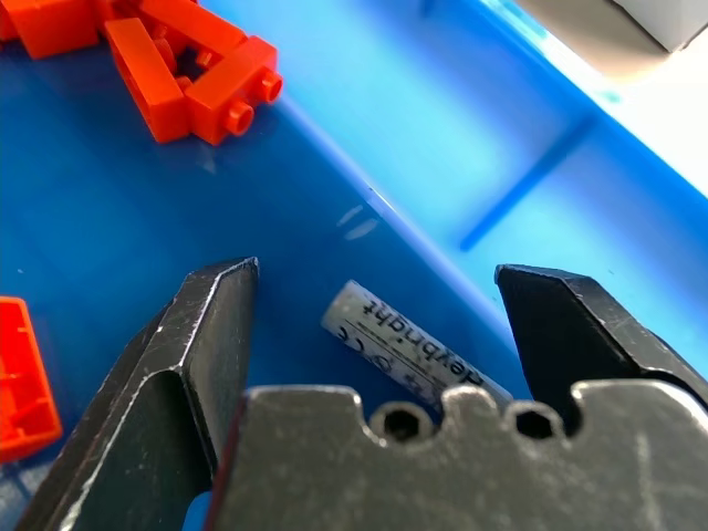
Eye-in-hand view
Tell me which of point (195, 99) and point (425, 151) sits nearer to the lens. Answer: point (195, 99)
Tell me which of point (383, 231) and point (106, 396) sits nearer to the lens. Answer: point (106, 396)
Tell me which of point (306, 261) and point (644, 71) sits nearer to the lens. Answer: point (306, 261)
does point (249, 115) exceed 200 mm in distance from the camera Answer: no
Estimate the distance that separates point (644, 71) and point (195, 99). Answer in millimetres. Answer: 181 mm
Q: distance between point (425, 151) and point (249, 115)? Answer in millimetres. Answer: 54 mm
